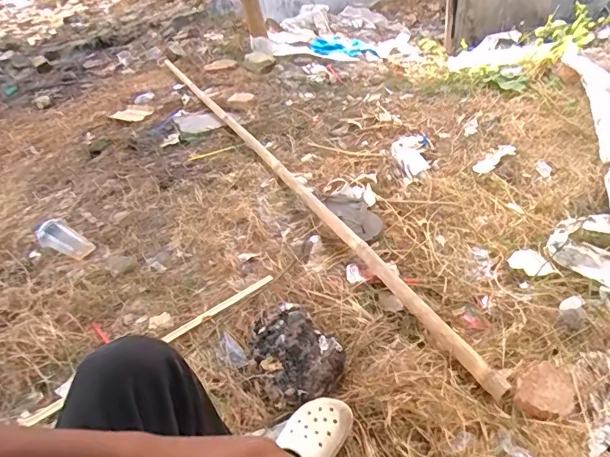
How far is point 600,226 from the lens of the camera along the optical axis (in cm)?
107.8

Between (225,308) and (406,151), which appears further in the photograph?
(406,151)

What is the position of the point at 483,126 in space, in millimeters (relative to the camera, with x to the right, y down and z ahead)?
(636, -366, 1580)

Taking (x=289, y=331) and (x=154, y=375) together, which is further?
(x=289, y=331)

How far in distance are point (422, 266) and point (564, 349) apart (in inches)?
14.85

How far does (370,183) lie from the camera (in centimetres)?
144.9

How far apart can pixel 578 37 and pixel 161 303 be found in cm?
223.8

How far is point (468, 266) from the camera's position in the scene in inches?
44.60

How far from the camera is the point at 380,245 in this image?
122.2cm

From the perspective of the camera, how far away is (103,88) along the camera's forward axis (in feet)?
8.530

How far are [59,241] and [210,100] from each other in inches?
40.35

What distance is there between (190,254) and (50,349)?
0.396 meters

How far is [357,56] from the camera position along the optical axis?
106.00 inches

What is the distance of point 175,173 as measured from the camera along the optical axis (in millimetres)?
1640

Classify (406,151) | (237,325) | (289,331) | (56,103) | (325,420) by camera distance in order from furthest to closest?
(56,103), (406,151), (237,325), (289,331), (325,420)

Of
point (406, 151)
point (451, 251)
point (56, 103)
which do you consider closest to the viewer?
point (451, 251)

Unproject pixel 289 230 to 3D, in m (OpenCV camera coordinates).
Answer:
(-0.046, 0.005, 1.355)

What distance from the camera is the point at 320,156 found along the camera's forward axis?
1651 mm

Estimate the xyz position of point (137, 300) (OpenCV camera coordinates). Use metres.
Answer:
(-0.425, 0.185, 1.194)

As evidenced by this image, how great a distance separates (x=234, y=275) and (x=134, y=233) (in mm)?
369

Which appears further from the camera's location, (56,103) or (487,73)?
(56,103)

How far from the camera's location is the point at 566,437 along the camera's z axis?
739 mm

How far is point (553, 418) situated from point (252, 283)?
72.7 centimetres
